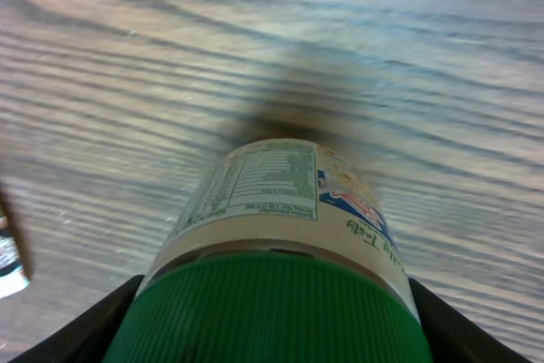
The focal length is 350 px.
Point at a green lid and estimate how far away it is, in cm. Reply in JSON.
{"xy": [272, 307], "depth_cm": 5.6}
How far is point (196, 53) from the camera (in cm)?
13.3
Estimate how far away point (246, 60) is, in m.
0.131
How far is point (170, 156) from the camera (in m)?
0.141
